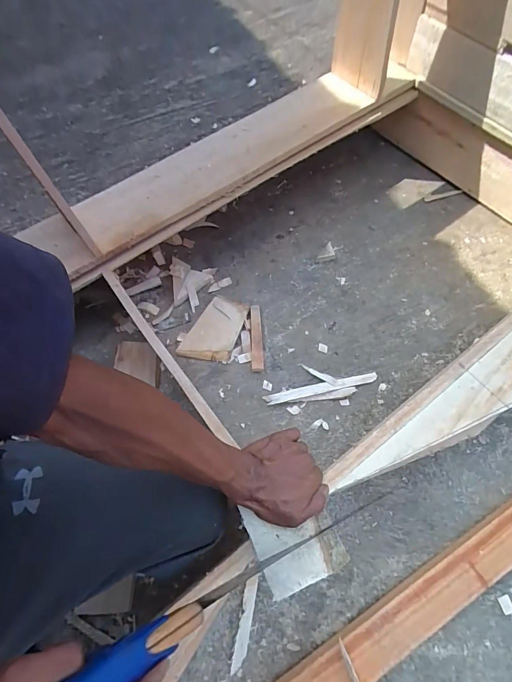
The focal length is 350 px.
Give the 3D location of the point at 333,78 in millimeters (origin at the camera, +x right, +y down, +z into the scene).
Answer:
(176, -596, 803)

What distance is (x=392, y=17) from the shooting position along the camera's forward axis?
707mm

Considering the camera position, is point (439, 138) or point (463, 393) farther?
point (439, 138)

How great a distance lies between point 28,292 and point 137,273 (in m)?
0.61

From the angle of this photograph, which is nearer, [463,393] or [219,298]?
[463,393]

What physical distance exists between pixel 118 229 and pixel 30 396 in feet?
1.57

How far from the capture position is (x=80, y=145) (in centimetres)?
94.4

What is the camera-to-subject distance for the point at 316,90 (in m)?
0.80

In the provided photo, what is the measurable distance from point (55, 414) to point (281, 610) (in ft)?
1.65

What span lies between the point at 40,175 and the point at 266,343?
466 mm

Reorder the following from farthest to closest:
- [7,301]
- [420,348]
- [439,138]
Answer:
1. [439,138]
2. [420,348]
3. [7,301]

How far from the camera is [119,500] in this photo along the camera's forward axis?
16.88 inches

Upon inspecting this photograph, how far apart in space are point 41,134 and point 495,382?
118.6 cm

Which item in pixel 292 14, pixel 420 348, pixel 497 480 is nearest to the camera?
pixel 497 480

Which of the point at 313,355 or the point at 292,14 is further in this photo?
the point at 292,14

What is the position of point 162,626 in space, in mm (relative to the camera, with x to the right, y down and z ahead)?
(-75, 229, 283)

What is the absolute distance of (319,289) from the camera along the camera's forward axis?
78.9cm

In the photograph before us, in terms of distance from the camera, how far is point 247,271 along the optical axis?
820 mm

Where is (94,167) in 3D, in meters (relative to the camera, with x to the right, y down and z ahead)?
(-0.434, -0.466, 0.949)

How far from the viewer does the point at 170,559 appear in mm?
443

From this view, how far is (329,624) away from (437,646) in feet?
0.52

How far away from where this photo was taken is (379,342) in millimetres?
731

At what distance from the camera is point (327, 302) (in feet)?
2.55
